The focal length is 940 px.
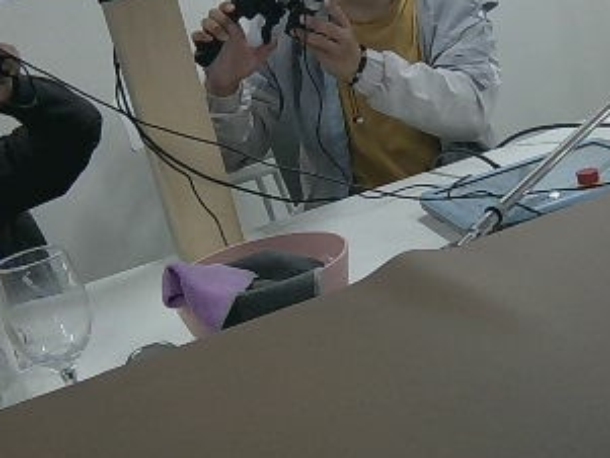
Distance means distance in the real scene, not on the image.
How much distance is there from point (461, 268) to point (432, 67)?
0.913 metres

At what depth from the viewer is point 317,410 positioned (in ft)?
2.045

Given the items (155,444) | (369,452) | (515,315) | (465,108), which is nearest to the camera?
(369,452)

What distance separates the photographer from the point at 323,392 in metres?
0.647

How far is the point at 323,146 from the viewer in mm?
1771

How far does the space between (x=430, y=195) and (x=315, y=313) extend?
22.95 inches

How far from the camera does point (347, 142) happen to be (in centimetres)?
175.8

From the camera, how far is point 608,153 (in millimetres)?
1313

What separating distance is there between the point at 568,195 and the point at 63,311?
64.1 cm

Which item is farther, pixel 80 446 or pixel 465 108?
pixel 465 108

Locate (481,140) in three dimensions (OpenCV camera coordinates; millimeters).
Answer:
(316, -158, 1676)

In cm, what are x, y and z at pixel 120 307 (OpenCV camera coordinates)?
(-25.0, 10.6, 129.6)

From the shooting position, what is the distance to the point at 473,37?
5.485 ft

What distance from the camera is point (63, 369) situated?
0.856 meters

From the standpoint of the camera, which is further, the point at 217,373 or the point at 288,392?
the point at 217,373

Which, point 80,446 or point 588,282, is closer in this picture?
point 80,446

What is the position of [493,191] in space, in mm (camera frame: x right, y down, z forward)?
(257, -51, 1275)

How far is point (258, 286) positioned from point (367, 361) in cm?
27.8

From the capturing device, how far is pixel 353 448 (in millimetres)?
565

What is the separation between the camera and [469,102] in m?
1.622

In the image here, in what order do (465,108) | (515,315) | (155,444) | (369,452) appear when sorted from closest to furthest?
(369,452)
(155,444)
(515,315)
(465,108)

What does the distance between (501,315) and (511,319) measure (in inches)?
0.43

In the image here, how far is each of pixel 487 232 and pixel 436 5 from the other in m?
0.781
